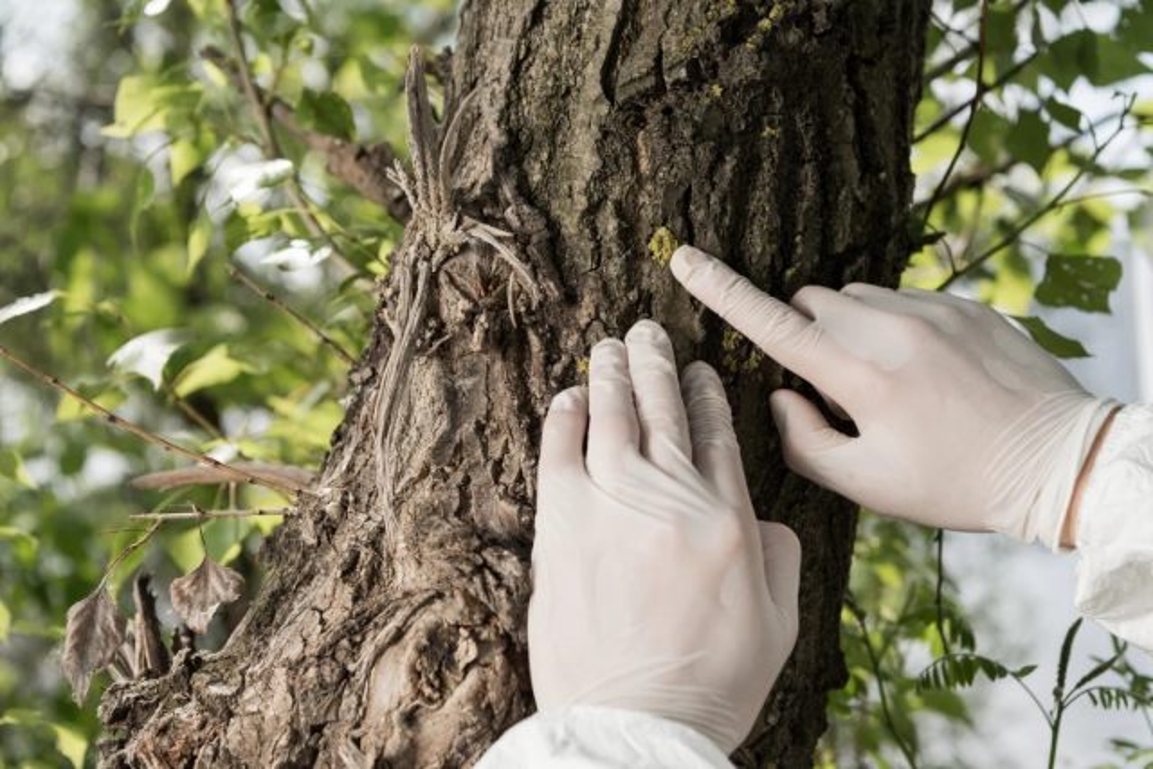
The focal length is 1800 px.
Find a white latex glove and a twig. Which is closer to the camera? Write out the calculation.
White latex glove: pixel (917, 402), depth ≈ 80.0 cm
Twig: pixel (334, 148), depth ≈ 104.5 cm
Compare the depths: 80.0 < 104.5
Closer to the camera: white latex glove
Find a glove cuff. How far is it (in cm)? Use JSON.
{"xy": [1063, 465], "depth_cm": 78.9}
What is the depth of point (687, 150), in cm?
77.4
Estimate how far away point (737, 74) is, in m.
0.782
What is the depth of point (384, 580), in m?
0.759
